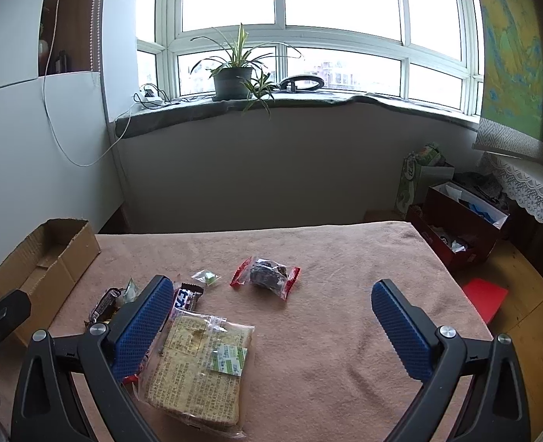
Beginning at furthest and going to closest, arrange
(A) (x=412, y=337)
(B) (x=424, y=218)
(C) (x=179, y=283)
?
(B) (x=424, y=218) → (C) (x=179, y=283) → (A) (x=412, y=337)

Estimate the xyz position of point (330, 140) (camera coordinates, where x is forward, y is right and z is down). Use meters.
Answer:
(0.762, 0.199, -0.271)

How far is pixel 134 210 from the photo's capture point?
2.796ft

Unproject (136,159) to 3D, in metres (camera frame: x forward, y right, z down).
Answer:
(0.745, -0.486, -0.215)

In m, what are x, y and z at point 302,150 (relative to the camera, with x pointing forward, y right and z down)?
(0.774, 0.104, -0.234)

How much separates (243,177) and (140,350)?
0.764 metres

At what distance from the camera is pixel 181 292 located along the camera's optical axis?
27.7cm

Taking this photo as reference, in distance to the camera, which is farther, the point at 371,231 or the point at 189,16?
the point at 189,16

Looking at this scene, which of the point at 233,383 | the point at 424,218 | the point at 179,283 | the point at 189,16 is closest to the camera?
the point at 233,383

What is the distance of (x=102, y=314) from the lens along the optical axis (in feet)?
0.759

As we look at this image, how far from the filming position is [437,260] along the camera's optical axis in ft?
1.035

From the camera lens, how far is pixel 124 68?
0.694 m

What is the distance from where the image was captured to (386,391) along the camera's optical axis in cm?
17.1

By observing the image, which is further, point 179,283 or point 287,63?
point 287,63

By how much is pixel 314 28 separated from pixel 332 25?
5.02 inches

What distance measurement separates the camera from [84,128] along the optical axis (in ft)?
1.779

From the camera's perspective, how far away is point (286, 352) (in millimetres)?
227

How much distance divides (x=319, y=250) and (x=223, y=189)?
0.539 m

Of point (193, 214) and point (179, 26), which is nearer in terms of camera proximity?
point (193, 214)

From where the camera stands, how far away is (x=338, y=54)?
122.6 centimetres

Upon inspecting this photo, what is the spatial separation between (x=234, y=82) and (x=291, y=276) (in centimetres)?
67.4

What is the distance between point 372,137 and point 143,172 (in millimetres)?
838

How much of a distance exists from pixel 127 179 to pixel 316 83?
107.0 cm
